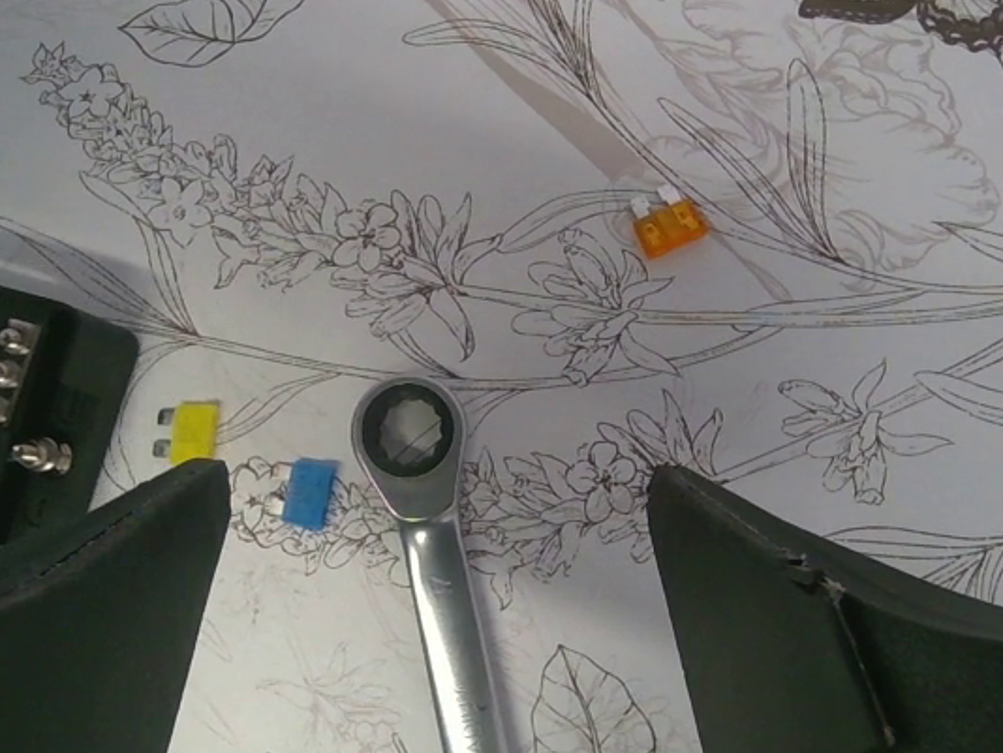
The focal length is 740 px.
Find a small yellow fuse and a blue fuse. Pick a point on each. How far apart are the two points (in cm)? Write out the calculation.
Small yellow fuse: at (194, 419), depth ~ 22.1 cm
Blue fuse: at (312, 476), depth ~ 21.4 cm
Difference in the image plane ~ 4.0 cm
Depth difference = 22.1 - 21.4 = 0.7 cm
Straight-line distance = sqrt(difference in the image plane**2 + depth difference**2) = sqrt(4.0**2 + 0.7**2) = 4.1 cm
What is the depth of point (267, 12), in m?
0.240
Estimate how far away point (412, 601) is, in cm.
20.9
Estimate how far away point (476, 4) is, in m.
0.232
